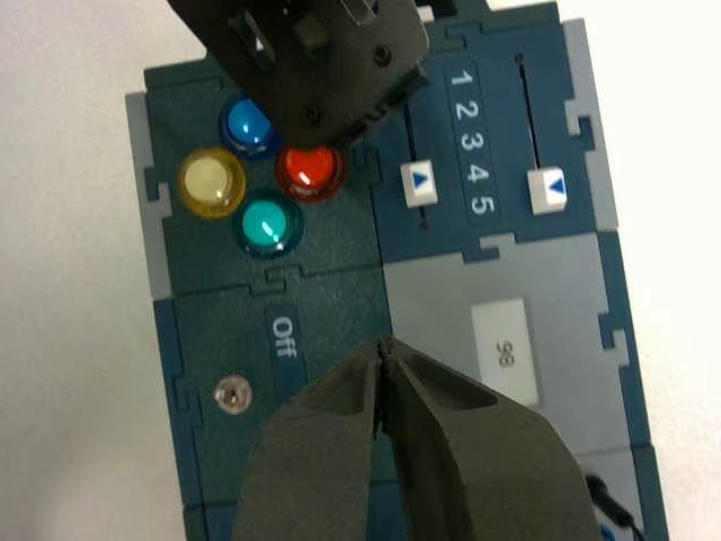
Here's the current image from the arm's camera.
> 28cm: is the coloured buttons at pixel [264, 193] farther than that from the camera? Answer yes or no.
No.
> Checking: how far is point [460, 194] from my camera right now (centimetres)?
Its depth is about 22.1cm.
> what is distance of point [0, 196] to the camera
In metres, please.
Maybe 0.310m.
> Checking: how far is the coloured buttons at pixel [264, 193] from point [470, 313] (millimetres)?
Straight line: 110mm.
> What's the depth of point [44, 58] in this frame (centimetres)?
The depth is 31.1cm.
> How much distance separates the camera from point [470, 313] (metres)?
Roughly 0.221m from the viewpoint.
